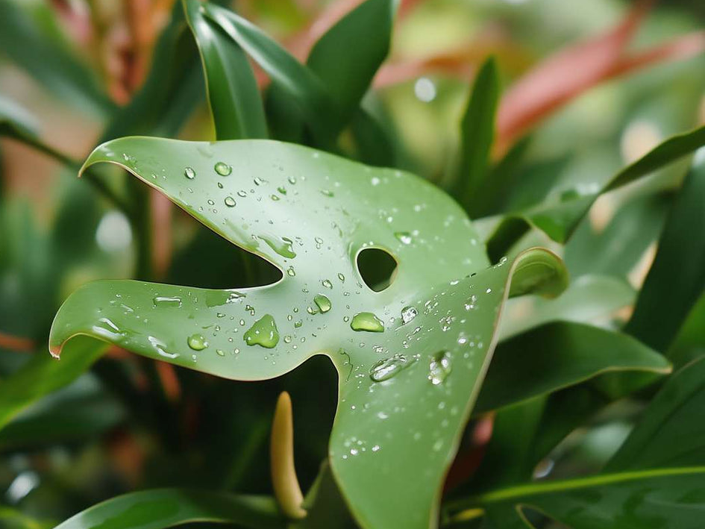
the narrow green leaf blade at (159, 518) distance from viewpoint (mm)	305
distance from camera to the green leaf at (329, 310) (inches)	11
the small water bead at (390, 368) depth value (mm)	265
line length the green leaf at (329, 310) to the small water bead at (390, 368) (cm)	3
